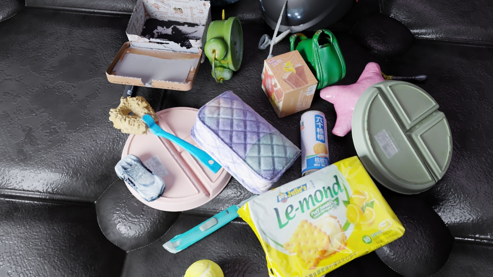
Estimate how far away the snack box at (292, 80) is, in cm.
74.6
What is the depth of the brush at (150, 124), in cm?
67.8
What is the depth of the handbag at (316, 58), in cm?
75.1
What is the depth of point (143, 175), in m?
0.628
